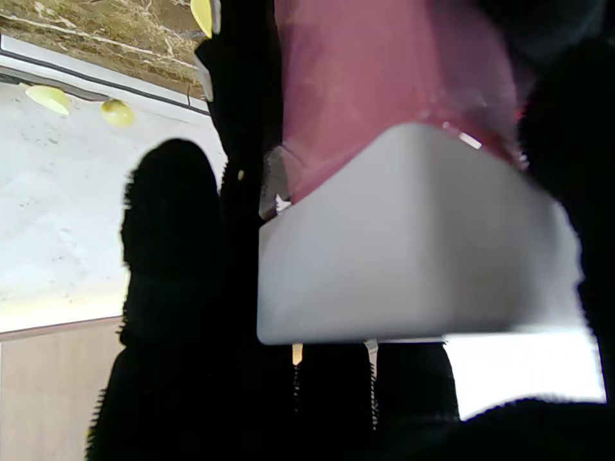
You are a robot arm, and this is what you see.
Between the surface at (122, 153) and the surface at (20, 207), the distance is 14 cm.
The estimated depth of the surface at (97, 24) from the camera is 43 cm.
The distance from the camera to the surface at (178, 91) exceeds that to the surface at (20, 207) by 19 cm.
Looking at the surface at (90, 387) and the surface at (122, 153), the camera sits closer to the surface at (90, 387).
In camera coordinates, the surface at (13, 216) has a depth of 39 cm.
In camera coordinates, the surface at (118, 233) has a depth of 45 cm.
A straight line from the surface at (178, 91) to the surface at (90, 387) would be 44 cm long.
